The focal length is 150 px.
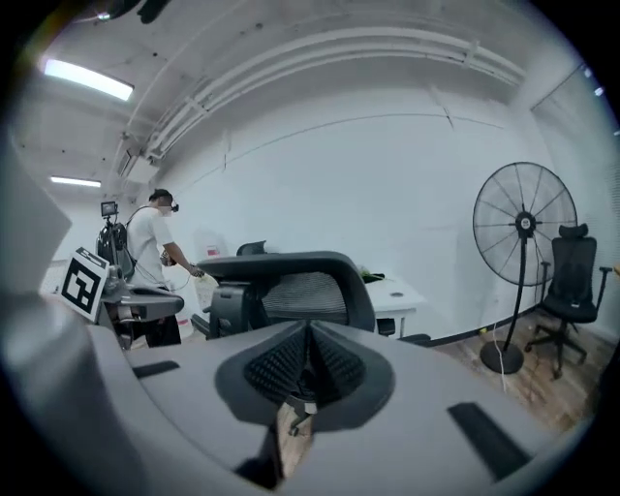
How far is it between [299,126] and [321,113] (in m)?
0.255

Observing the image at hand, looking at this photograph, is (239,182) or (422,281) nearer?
(422,281)

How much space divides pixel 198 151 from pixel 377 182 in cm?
256.6

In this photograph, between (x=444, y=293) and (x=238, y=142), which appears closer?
(x=444, y=293)

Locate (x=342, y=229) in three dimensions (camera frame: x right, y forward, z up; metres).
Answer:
(0.251, 1.154, 0.147)

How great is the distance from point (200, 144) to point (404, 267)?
3.121 metres

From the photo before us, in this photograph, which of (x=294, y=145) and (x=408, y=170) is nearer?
(x=408, y=170)

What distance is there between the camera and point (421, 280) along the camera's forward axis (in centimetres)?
99.1

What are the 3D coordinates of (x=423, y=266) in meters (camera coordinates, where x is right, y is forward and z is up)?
(0.892, 0.983, -0.155)

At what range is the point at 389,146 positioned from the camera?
101.0 cm

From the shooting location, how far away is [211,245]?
54.10 inches

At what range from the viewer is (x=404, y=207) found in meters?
1.011

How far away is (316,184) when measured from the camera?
119.8 centimetres

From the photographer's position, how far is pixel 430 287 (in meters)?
0.970

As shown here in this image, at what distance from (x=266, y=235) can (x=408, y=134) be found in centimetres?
161.2

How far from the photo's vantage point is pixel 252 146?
138.2 centimetres

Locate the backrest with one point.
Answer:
(291, 281)

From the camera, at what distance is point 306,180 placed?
1222mm
